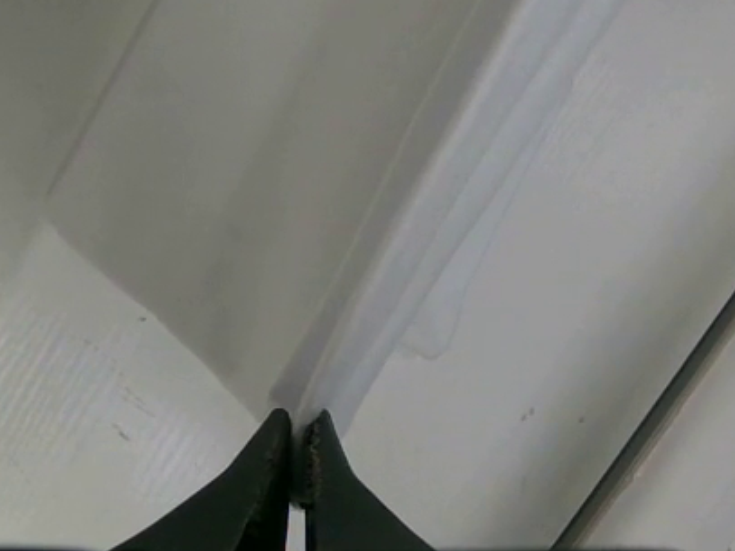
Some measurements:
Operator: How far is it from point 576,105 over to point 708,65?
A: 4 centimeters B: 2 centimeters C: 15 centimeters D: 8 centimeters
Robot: D
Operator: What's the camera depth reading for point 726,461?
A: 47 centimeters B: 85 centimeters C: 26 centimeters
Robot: A
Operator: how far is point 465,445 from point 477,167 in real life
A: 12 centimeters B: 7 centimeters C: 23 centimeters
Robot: C
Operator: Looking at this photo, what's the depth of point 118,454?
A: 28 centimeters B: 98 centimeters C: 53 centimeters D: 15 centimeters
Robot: A
